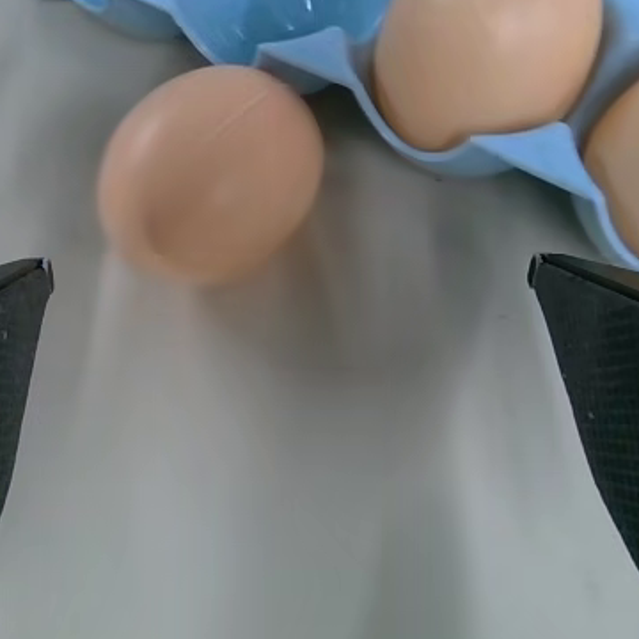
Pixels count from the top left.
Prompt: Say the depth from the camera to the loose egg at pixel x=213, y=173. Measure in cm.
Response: 13.7 cm

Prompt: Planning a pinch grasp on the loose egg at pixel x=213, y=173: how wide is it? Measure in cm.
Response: 4.9 cm

